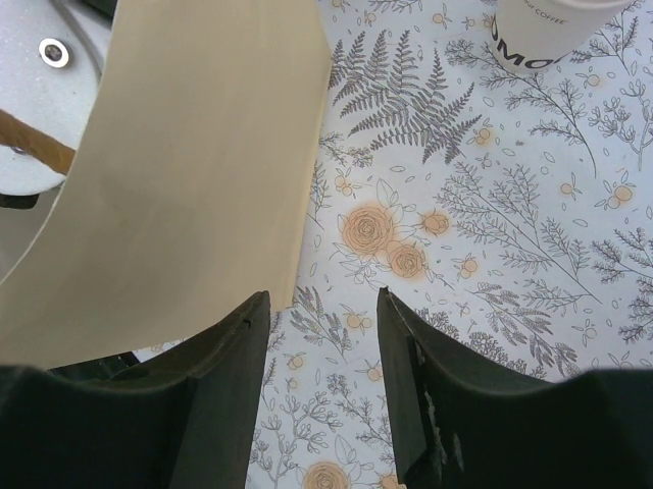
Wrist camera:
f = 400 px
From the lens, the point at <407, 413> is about 10 cm away.
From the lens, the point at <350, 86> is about 34 cm away.
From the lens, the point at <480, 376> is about 7 cm away.
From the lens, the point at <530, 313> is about 32 cm away.
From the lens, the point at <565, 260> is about 32 cm away.
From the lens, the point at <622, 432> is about 3 cm away.
